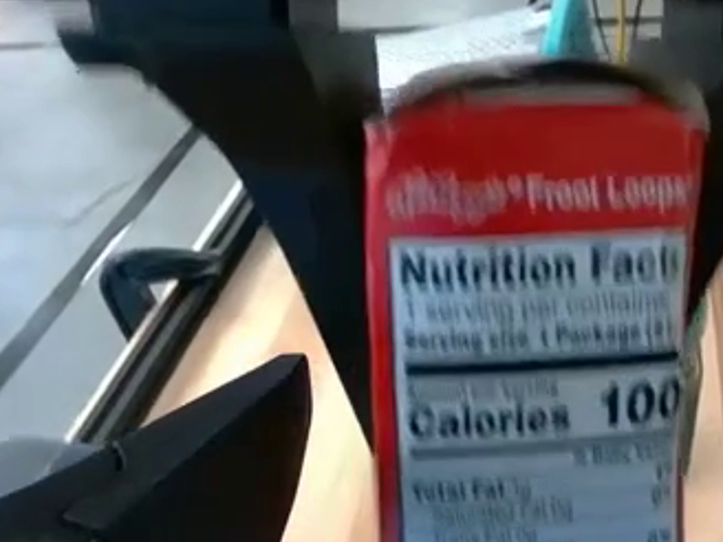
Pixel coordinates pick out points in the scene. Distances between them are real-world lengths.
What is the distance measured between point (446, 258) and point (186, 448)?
3.4 centimetres

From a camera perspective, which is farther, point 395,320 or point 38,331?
point 38,331

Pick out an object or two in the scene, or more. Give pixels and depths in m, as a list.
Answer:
- box (532, 366): 0.083 m

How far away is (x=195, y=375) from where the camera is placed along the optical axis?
44.5 cm

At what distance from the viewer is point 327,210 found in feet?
0.337

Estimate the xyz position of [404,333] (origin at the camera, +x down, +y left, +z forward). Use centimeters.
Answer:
(0.7, -0.5, 8.3)

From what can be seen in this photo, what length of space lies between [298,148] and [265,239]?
43.9 centimetres

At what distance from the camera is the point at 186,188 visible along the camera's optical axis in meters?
2.238

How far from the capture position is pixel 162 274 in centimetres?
48.3

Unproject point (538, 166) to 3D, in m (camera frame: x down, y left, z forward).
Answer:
(-0.012, -0.020, 0.079)

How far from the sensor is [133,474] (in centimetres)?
7.3

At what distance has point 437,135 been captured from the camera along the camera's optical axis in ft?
0.259

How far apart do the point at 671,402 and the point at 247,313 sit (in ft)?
1.341

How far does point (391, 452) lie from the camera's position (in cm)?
8.7

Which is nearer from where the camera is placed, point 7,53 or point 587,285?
point 587,285

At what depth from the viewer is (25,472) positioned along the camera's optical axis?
32.1 centimetres

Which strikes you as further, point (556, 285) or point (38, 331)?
point (38, 331)

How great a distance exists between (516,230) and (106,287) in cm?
45.1
